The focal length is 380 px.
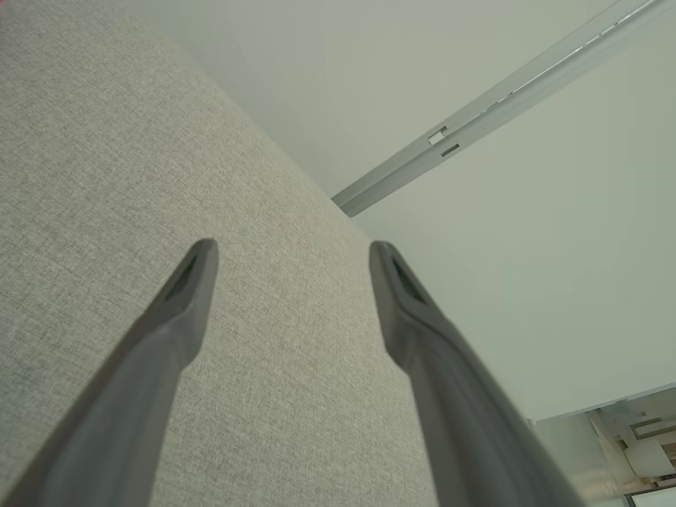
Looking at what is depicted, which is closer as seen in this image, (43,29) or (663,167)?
(43,29)

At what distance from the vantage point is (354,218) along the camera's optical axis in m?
0.851

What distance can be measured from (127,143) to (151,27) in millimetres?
181

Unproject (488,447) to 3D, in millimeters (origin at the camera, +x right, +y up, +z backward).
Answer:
(23, -30, -63)

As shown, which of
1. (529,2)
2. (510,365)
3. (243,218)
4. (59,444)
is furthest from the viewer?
(510,365)

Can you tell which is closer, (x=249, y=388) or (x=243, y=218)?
(x=249, y=388)

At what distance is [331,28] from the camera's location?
596 millimetres

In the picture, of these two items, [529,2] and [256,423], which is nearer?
[256,423]

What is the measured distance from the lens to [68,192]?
16.7 cm

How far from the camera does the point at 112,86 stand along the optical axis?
22.5 cm

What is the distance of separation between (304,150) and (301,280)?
49.0cm

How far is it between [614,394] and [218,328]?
140.7 cm

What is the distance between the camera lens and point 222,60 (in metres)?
0.619

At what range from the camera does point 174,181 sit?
0.232 m

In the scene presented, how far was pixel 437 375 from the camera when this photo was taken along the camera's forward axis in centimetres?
7.4

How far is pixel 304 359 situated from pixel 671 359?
1.290 m

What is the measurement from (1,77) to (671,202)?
106.3 cm

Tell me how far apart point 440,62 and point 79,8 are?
0.554m

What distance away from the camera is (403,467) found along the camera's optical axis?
295 mm

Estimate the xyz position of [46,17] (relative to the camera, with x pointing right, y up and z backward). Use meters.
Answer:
(-0.189, 0.156, -0.207)

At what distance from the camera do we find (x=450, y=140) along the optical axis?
73.6cm

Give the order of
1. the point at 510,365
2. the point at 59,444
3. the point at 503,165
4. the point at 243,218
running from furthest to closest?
the point at 510,365 → the point at 503,165 → the point at 243,218 → the point at 59,444

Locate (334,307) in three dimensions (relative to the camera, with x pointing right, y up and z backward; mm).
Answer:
(-3, -45, -318)
